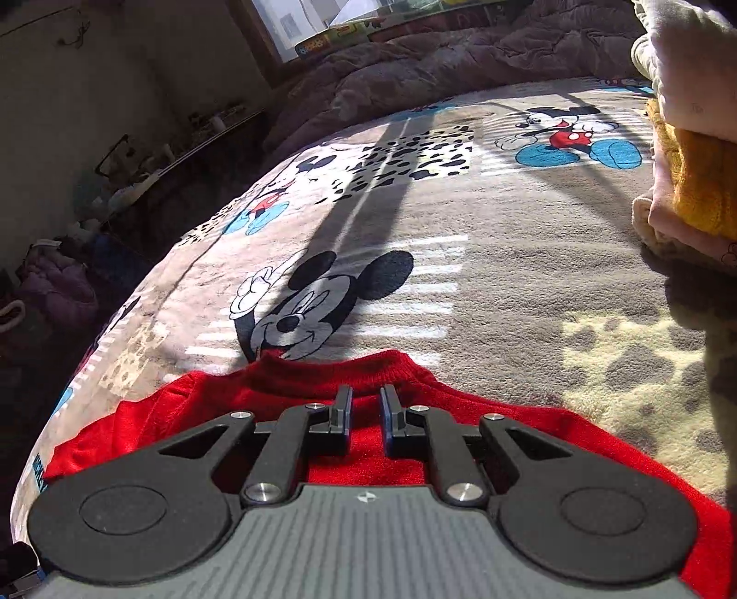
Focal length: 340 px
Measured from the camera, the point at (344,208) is 488 millimeters away.
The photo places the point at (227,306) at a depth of 411 millimeters.
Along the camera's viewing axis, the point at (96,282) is 902 millimeters out.
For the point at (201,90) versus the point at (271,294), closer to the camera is the point at (271,294).
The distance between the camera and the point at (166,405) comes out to 263 millimeters.
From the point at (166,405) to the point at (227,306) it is 174 millimeters.
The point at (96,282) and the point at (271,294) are 955 millimeters apart.
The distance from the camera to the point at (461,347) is 220 millimeters.
